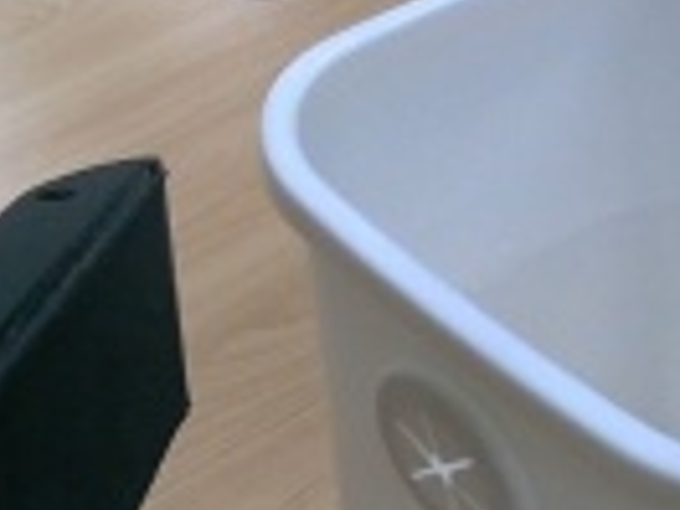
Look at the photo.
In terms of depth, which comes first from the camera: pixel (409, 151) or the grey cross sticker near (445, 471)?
The grey cross sticker near (445, 471).
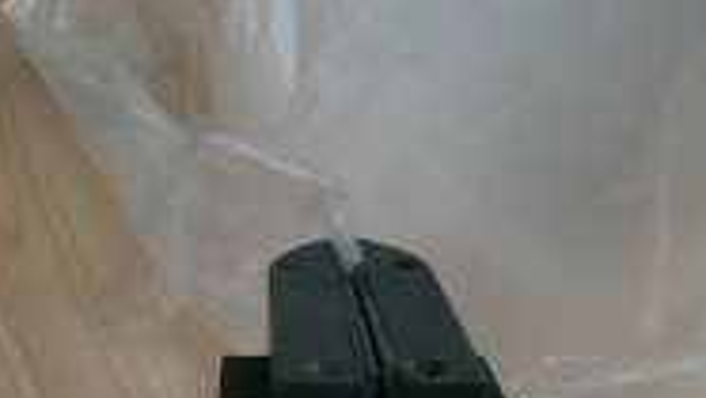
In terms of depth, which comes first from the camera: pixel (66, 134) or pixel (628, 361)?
Pixel (628, 361).
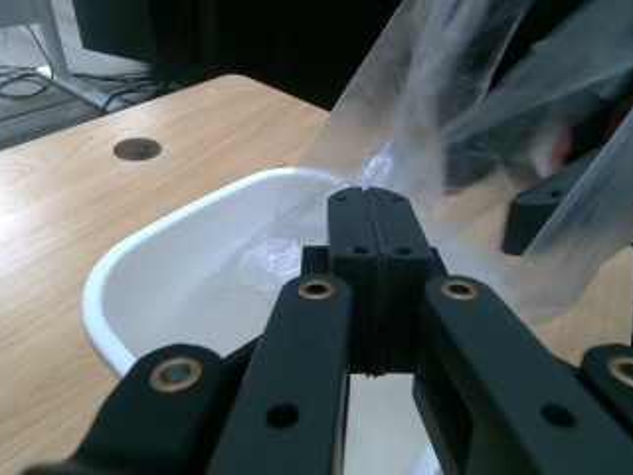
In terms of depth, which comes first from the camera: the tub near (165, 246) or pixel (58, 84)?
The tub near (165, 246).
